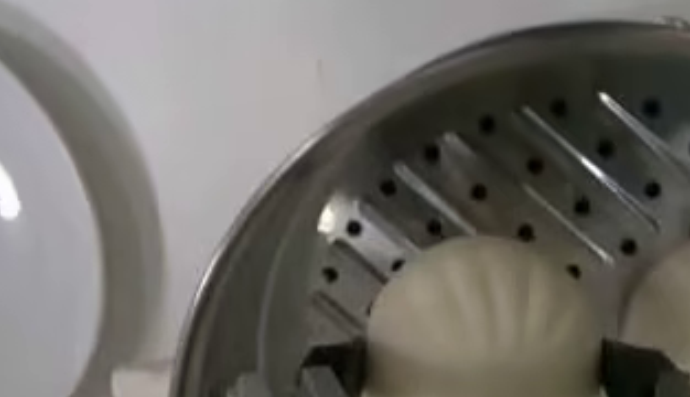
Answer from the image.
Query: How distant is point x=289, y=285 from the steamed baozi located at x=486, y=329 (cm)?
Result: Just about 11.5 cm.
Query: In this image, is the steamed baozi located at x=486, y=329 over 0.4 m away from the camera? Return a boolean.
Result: false
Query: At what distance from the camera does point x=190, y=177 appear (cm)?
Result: I'd estimate 47.6 cm.
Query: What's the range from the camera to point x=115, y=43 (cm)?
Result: Roughly 46.7 cm.
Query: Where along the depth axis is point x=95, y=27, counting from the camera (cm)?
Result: 46.8 cm from the camera.
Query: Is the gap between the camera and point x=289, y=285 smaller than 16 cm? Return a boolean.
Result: false
